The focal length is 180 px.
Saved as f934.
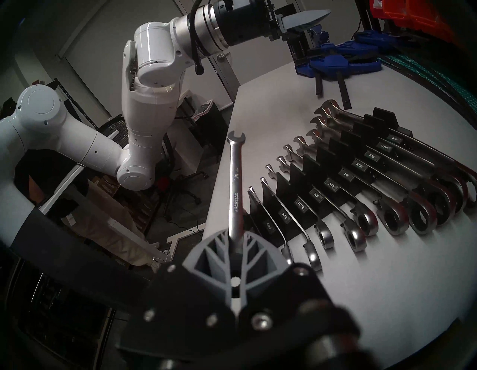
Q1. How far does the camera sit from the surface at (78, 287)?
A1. 29.4 cm

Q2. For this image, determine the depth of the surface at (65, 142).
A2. 34.9 cm

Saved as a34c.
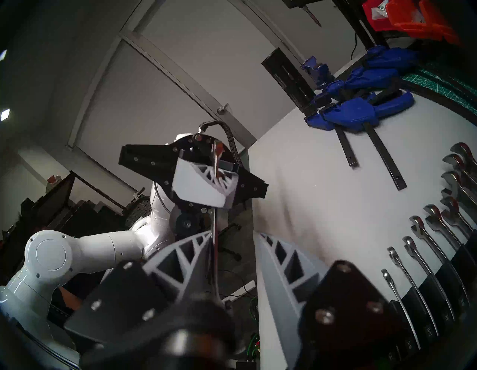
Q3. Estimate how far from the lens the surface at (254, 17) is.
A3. 158.8 cm

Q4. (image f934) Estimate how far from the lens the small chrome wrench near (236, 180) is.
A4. 13.6 cm

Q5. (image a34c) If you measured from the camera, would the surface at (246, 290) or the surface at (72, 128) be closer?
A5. The surface at (246, 290)

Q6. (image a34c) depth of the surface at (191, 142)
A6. 17.6 cm

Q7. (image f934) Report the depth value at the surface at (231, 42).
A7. 25.2 cm

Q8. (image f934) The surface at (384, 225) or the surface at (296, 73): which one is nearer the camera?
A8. The surface at (384, 225)

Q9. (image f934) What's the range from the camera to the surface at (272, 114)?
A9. 40.4 cm

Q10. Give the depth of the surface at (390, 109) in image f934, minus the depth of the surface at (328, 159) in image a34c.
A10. -10.9 cm

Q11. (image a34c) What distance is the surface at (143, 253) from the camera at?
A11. 41.3 cm

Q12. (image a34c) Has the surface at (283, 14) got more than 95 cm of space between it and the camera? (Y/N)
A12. Y

